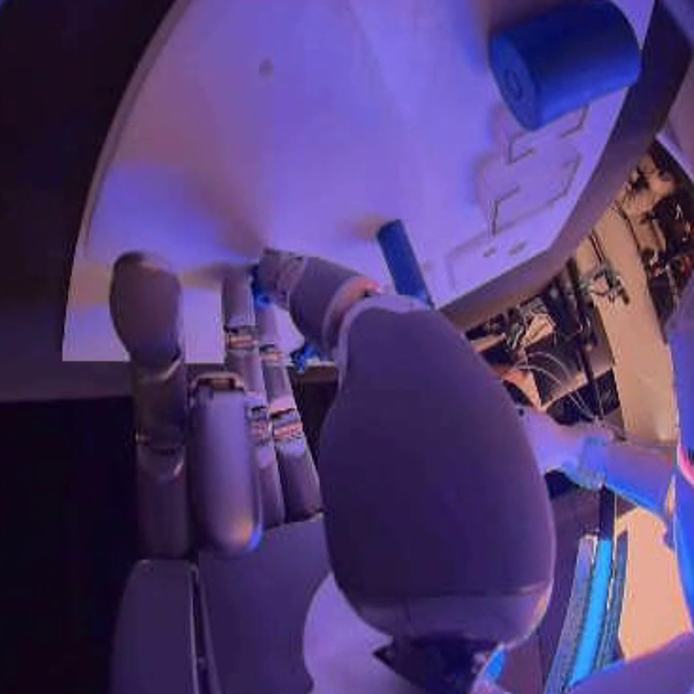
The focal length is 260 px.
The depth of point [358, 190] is 0.12 m.
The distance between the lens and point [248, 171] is 0.09 m.
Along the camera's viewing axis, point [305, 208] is 0.12 m out.
